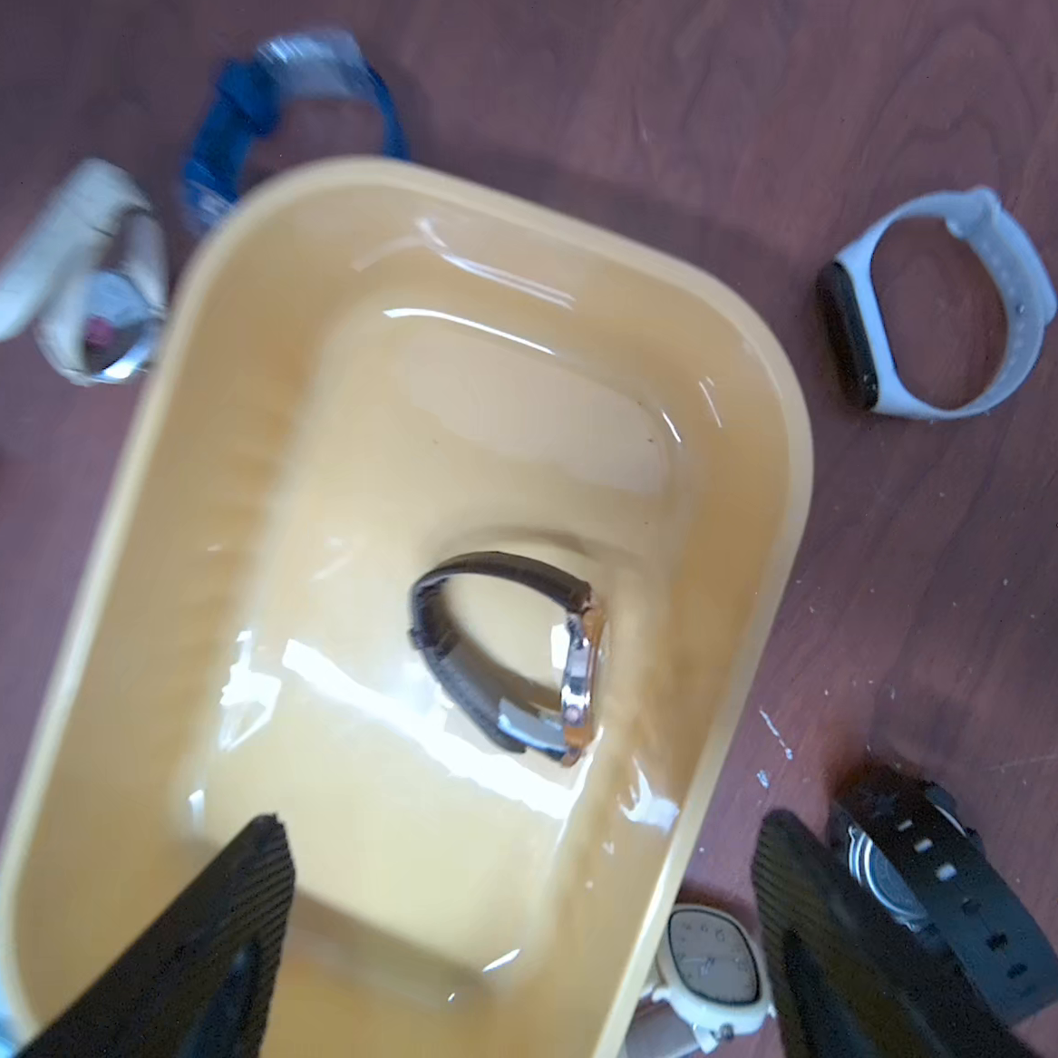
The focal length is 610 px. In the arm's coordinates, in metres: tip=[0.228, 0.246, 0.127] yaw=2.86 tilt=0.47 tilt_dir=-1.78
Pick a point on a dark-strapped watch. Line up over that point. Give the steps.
Dark-strapped watch: at (492, 693)
Spot straight below the gripper: (544, 667)
Offset right in the picture ≈ -0.016 m
Offset up in the picture ≈ -0.005 m
Picture right, in the arm's axes = (cos(yaw), sin(yaw)) = (cos(2.86), sin(2.86)) = (-0.961, 0.278)
Picture up, in the arm's axes = (-sin(yaw), cos(yaw)) = (-0.278, -0.961)
Move = offset right × picture right + offset up × picture up = -0.016 × (-0.961, 0.278) + (-0.005) × (-0.278, -0.961) = (0.017, 0.000) m
Goal = tip + move = (0.228, 0.246) + (0.017, 0.000) = (0.245, 0.246) m
Distance to move = √(0.017² + 0.000²) = 0.017 m
Lined up to begin with (within 0.02 m)? 0.017 < 0.02, so yes
